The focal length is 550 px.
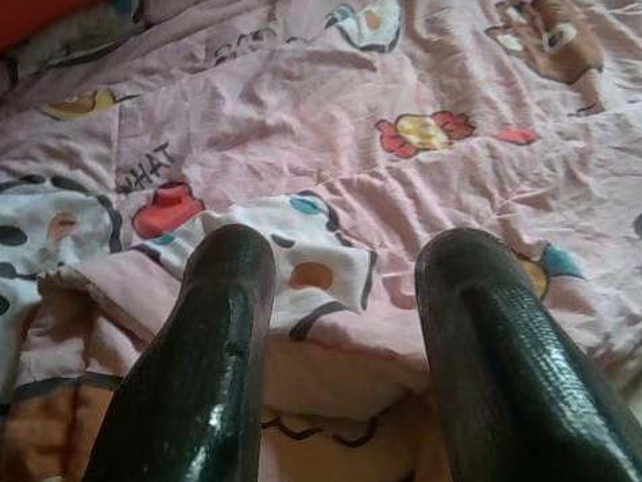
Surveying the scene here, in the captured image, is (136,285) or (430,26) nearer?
(136,285)

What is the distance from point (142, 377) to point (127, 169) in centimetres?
38.4

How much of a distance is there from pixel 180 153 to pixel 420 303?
0.37m

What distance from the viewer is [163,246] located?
14.14 inches

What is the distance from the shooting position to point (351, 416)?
0.30 metres

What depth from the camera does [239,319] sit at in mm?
71

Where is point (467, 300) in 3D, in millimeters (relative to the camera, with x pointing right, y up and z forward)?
(20, -8, 76)

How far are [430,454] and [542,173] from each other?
0.29 metres

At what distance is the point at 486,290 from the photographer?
2.93 inches

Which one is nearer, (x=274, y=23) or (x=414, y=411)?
(x=414, y=411)

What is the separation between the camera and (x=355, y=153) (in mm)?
484

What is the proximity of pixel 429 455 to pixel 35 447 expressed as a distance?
8.10 inches

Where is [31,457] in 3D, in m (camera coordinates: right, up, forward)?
(-0.150, -0.112, 0.277)

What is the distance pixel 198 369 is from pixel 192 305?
0.01 metres

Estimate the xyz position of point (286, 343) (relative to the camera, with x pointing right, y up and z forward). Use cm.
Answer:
(-1.9, -5.8, 30.8)

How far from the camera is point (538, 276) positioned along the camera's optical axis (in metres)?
0.40

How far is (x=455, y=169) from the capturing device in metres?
0.47

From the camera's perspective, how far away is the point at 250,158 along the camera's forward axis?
45.6cm

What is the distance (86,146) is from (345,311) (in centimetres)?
25.3

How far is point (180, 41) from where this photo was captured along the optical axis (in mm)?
545

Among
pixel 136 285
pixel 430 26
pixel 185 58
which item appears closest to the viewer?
pixel 136 285

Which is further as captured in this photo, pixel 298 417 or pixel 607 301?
pixel 607 301

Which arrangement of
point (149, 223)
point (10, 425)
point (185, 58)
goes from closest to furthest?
1. point (10, 425)
2. point (149, 223)
3. point (185, 58)
